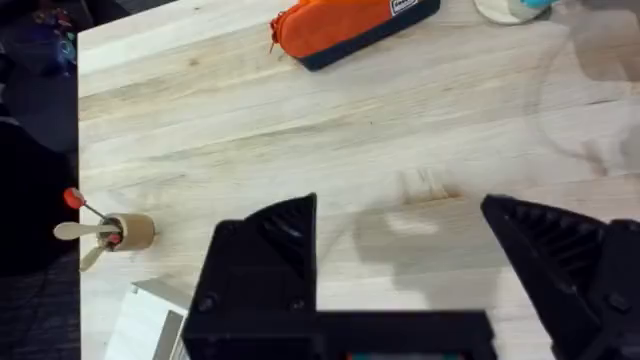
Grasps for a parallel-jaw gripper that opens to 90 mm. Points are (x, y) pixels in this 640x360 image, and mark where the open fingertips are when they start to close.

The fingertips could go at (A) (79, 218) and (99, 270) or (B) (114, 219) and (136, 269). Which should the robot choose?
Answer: A

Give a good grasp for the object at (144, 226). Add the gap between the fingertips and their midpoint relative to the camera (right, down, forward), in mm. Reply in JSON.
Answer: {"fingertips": [[89, 216], [106, 266]], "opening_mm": 86, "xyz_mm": [-332, 87, 551]}

